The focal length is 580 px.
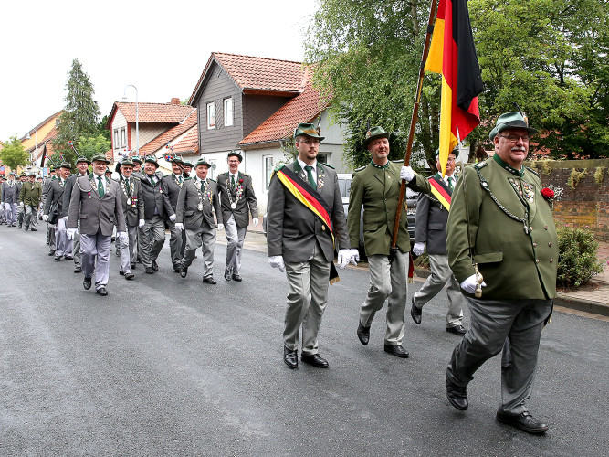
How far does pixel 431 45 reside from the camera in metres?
5.09

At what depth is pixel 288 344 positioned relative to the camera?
17.2 ft

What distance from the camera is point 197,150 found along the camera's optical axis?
1215 inches

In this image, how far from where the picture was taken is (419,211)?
6.50 meters

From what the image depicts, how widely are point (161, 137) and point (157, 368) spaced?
35277 mm

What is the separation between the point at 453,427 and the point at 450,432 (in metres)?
0.09

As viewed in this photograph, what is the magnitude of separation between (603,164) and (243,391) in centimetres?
1184

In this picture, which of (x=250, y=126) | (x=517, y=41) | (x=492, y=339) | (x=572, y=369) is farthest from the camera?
(x=250, y=126)

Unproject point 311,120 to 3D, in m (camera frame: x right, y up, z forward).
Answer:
(0.30, 4.41, 23.68)

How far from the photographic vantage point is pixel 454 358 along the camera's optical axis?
4.09 m

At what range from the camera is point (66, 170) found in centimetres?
1299

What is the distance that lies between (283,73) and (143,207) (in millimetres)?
19255

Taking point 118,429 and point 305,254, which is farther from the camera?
point 305,254

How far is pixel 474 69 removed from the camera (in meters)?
4.63

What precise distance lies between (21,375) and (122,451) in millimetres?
2011

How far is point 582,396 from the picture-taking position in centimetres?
447

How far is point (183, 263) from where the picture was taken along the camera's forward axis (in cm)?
1023

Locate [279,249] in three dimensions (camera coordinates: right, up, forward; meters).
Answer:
(-0.22, -0.19, 5.14)

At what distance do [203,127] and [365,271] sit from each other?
21702 millimetres

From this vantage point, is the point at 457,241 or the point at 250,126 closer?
the point at 457,241

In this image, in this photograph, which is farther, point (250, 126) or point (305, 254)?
point (250, 126)

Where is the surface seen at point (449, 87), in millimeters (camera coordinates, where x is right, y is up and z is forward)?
(1188, 1154, 4763)

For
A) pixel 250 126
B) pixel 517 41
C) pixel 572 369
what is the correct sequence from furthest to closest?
pixel 250 126, pixel 517 41, pixel 572 369
